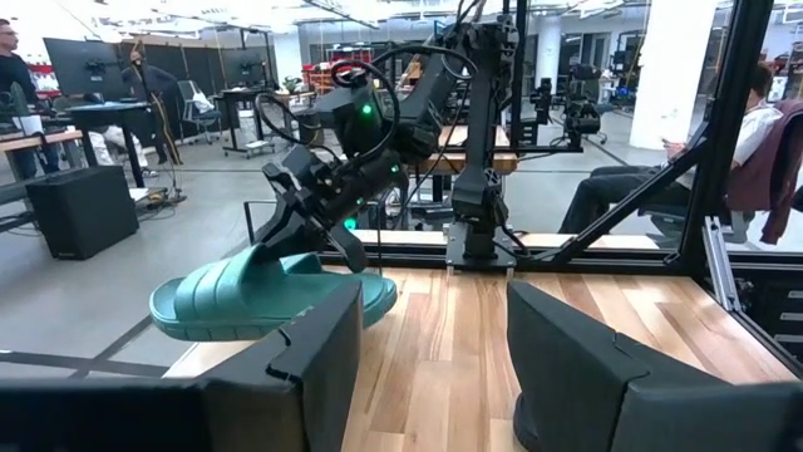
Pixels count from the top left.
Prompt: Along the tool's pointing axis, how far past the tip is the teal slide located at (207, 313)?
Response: 276 millimeters

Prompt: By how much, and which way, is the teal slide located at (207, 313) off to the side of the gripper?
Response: left by 220 millimeters

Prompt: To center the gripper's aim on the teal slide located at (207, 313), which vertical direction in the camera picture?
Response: down

